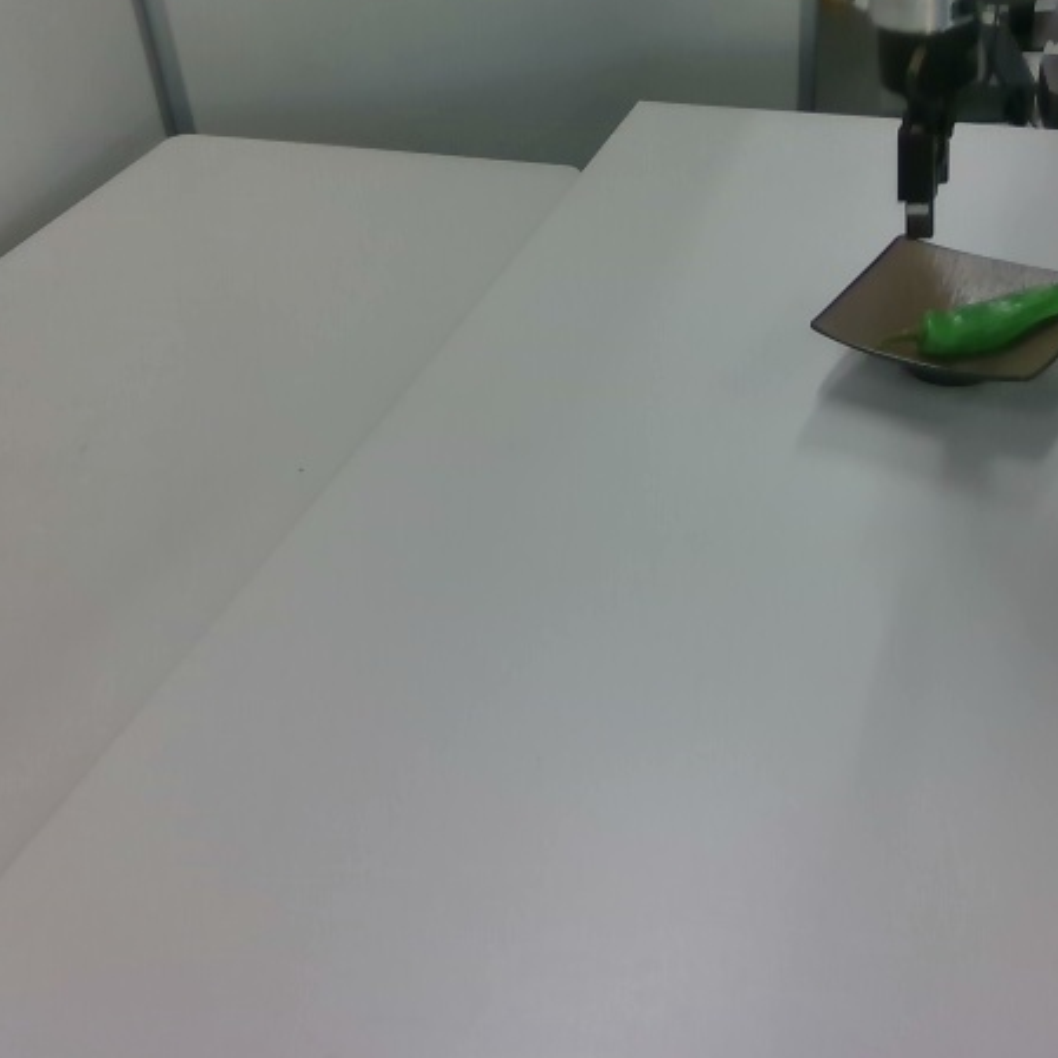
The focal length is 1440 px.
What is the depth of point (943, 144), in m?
1.126
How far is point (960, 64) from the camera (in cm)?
108.8
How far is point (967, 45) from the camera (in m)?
1.082
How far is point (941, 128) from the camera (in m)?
1.126
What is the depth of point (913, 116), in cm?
111.2
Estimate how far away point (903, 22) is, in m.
1.063
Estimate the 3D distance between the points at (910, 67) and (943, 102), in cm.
6.8
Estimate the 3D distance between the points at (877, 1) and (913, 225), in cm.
17.8
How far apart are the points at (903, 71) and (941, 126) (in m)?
0.059
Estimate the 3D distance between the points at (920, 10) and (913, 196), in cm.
14.0
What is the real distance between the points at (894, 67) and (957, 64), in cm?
4.7
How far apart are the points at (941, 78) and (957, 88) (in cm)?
1.7
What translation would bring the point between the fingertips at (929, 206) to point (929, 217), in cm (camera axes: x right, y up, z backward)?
-1.2, -1.9, 4.8
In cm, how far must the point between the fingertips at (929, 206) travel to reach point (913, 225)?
5.9
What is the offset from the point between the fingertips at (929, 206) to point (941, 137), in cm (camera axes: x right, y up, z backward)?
-1.0, 3.9, 7.4
